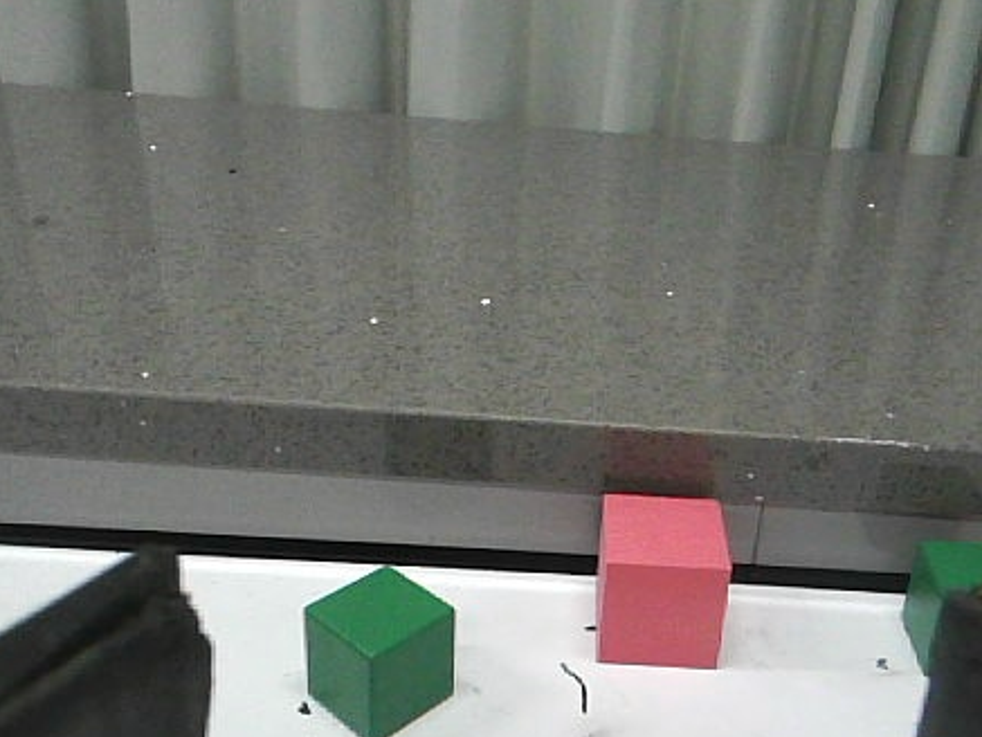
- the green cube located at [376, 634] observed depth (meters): 0.472
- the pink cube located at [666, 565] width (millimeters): 60
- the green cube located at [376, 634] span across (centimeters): 7.3
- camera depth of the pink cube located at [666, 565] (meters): 0.512
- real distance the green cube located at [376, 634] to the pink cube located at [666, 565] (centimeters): 13.5
